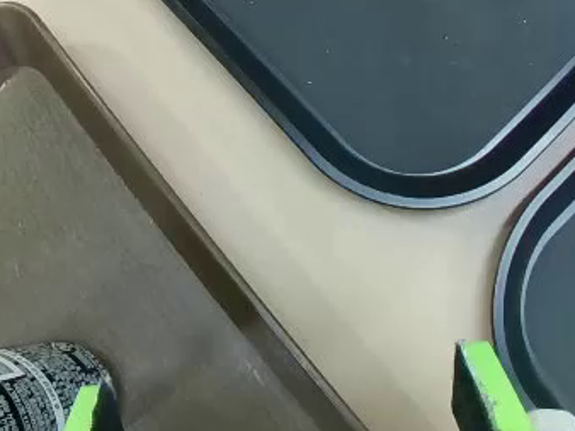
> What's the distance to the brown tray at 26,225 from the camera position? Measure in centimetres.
Estimated at 25.8 cm.
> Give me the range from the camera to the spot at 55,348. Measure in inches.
Roughly 9.2 in from the viewpoint.
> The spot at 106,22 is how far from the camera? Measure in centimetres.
Roughly 26.4 cm from the viewpoint.
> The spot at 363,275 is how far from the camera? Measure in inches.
About 9.5 in from the camera.
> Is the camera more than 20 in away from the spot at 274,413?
nope
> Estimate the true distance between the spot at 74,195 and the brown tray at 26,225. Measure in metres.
Just about 0.027 m.
